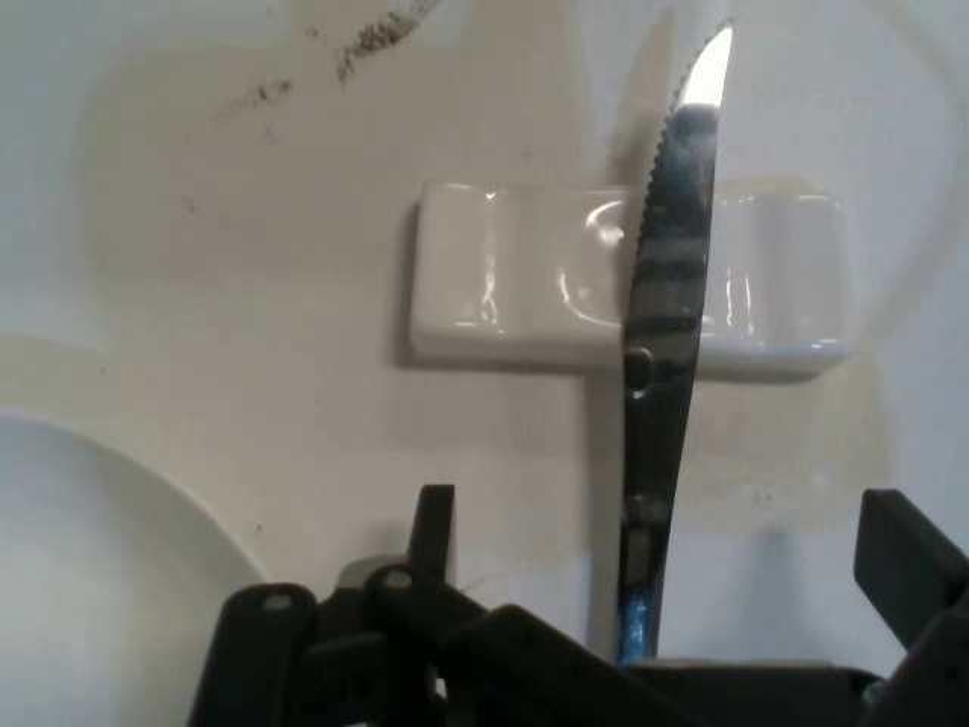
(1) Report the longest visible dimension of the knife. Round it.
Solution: 14 centimeters.
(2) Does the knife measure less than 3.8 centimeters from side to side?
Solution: Yep.
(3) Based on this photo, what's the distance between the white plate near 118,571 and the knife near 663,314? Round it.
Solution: 13 centimeters.
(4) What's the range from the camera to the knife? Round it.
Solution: 20 centimeters.
